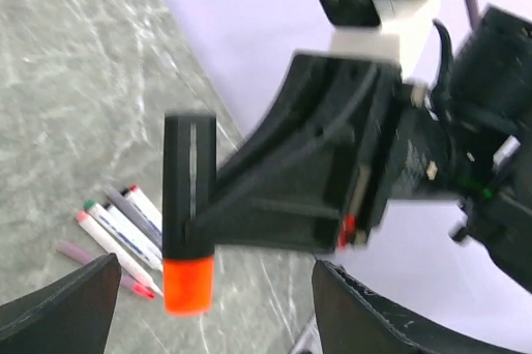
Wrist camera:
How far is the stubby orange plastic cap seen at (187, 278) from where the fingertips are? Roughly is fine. approx. 5 cm
